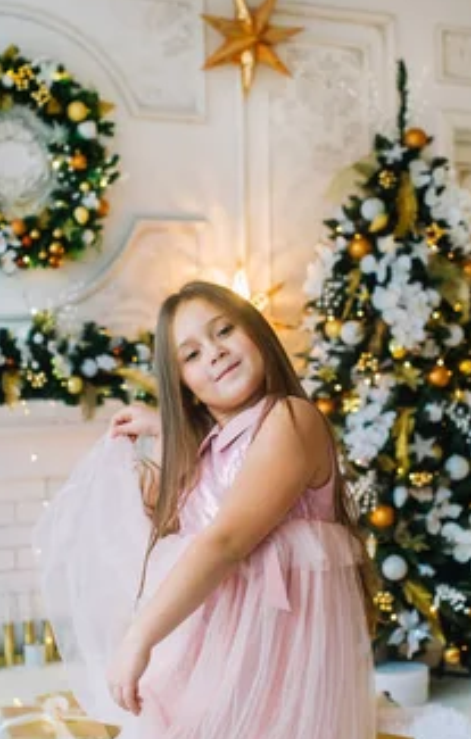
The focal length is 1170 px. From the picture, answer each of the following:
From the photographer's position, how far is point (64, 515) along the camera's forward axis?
183 centimetres

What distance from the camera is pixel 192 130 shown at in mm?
4806

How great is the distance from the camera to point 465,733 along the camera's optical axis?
11.3 ft

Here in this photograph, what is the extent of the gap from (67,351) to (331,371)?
0.98 meters

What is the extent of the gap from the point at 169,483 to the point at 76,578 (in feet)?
0.71

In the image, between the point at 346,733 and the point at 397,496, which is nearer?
the point at 346,733

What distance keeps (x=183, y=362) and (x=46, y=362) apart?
2.62 m

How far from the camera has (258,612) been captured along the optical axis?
1.62m

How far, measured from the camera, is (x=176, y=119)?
4.77 metres

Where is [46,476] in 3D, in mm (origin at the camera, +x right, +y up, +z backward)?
(-733, -415, -4509)

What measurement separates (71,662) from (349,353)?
8.35 feet

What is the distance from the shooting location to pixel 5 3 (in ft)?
14.8

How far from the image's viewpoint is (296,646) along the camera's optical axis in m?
1.63

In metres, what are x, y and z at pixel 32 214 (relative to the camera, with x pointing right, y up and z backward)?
(-0.76, 0.58, -4.45)

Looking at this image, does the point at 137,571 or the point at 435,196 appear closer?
the point at 137,571

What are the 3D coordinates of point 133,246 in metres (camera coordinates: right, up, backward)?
(-0.40, 0.48, -4.67)

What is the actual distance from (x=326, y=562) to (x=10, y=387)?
275cm

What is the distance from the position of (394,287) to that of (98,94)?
1388mm

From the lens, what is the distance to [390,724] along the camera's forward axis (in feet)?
11.3

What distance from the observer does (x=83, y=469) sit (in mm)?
1854

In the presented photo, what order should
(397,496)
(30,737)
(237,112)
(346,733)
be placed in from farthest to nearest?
(237,112) → (397,496) → (30,737) → (346,733)

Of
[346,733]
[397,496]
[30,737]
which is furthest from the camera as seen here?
[397,496]

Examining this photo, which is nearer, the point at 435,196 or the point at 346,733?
the point at 346,733
